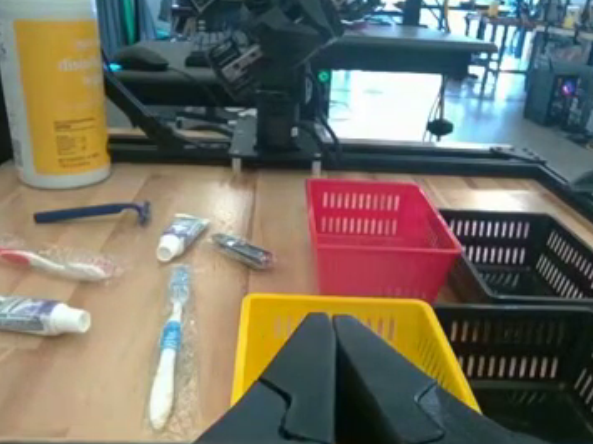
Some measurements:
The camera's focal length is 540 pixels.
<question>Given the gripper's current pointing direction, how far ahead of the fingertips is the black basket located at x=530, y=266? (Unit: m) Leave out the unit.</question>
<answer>0.36</answer>
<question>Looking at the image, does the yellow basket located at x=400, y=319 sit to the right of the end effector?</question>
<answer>yes</answer>
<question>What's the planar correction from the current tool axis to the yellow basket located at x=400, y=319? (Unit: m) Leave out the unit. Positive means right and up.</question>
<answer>+0.06, -0.11</answer>
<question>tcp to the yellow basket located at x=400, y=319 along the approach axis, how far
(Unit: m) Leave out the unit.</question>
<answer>0.20</answer>
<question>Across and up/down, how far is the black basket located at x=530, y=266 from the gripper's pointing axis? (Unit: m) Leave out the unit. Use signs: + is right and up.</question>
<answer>+0.21, -0.14</answer>
